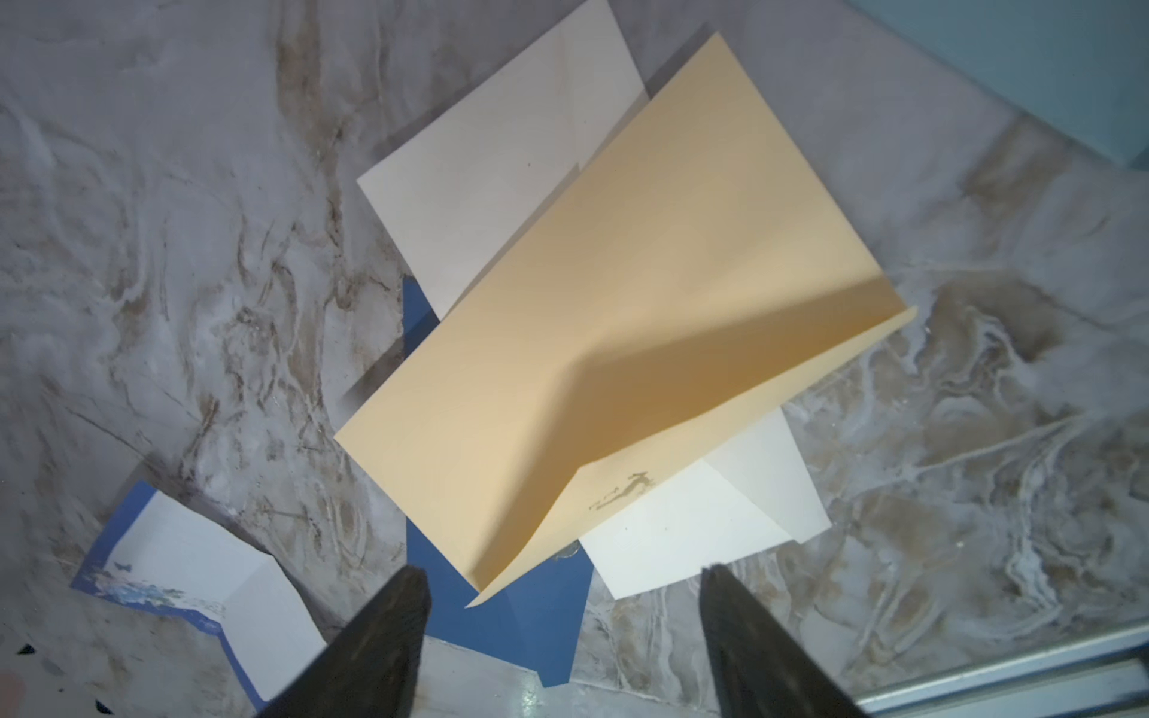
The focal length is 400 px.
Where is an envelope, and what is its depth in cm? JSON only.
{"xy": [692, 288], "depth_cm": 14.7}
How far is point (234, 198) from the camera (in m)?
0.186
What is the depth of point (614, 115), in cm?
14.2
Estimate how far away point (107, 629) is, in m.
0.353
